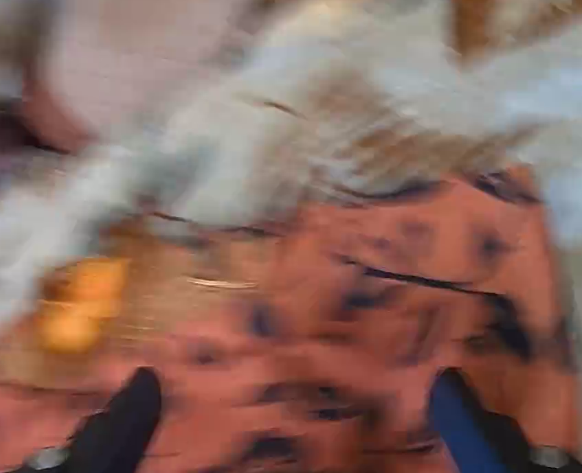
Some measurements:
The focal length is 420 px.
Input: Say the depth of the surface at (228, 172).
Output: I'd say 25.7 centimetres.
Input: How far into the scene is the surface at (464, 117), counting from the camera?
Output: Around 19.9 centimetres.
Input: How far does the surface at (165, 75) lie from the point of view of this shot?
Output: Somewhere near 36.5 centimetres.
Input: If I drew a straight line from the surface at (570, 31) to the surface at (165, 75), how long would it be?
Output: Somewhere around 33.2 centimetres.
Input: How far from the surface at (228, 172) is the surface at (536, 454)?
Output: Just about 22.4 centimetres.
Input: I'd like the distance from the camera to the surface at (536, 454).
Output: Somewhere near 7.0 centimetres.
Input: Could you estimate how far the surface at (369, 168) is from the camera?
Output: The depth is 20.7 centimetres.
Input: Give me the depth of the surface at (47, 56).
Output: About 37.1 centimetres.
